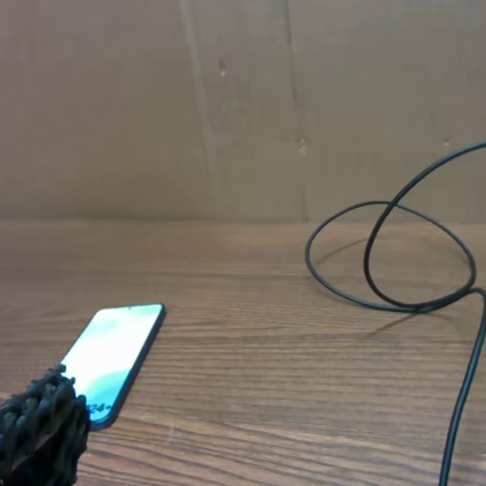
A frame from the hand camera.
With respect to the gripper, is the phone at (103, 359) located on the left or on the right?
left
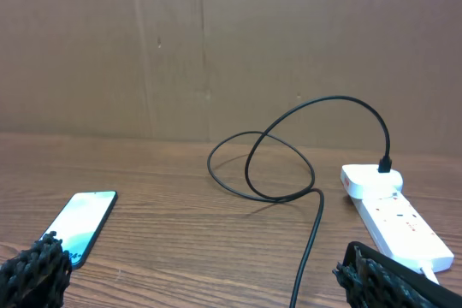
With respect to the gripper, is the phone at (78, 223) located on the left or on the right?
left
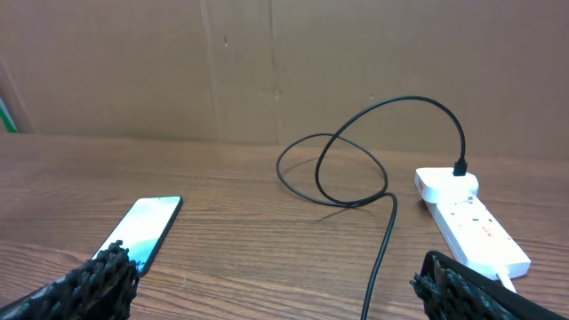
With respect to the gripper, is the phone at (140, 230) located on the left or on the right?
left
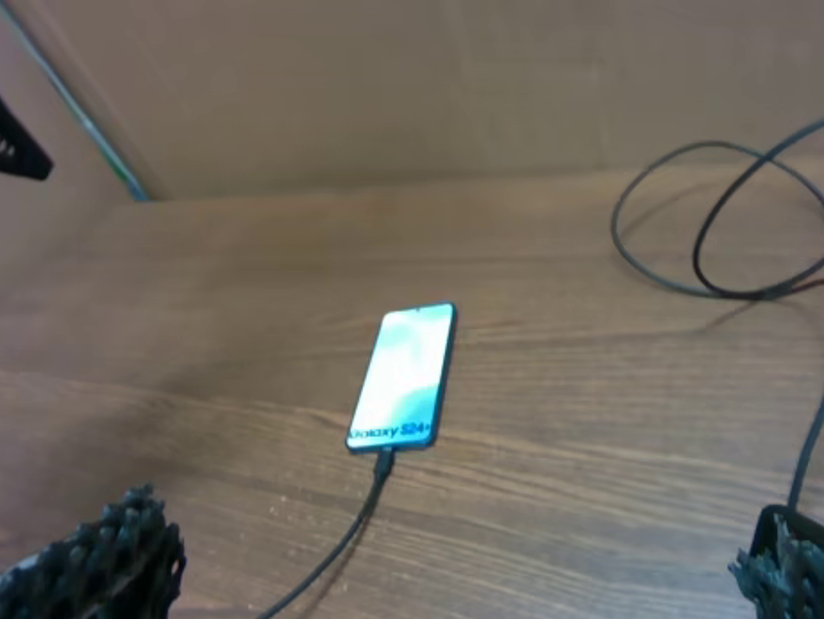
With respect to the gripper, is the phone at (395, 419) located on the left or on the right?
left
